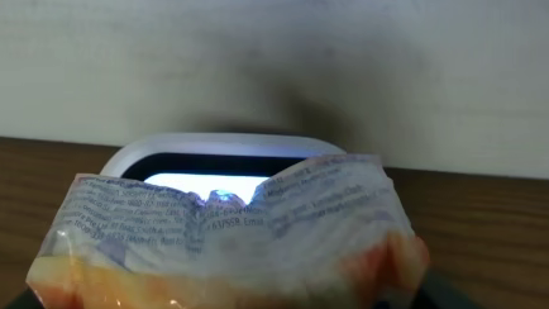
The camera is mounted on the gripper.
Distance from the claw tips to the scanner located at (199, 170) is estimated at 0.043 m.
